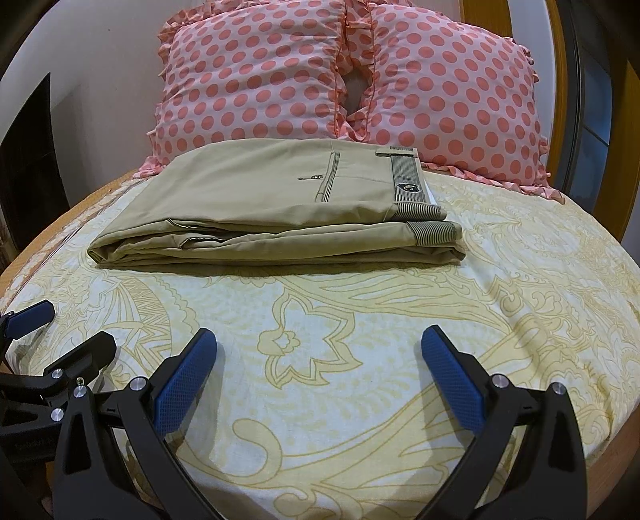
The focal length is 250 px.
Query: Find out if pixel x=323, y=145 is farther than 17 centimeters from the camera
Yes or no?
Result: yes
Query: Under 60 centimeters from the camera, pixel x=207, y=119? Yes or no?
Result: yes
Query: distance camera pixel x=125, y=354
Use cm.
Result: It's roughly 9.9 centimeters from the lens.
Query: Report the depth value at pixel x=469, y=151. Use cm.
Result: Roughly 34.1 centimeters.
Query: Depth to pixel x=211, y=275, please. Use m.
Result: Looks like 0.155 meters.
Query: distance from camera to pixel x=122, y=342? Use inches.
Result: The camera is 4.2 inches from pixel x=122, y=342.
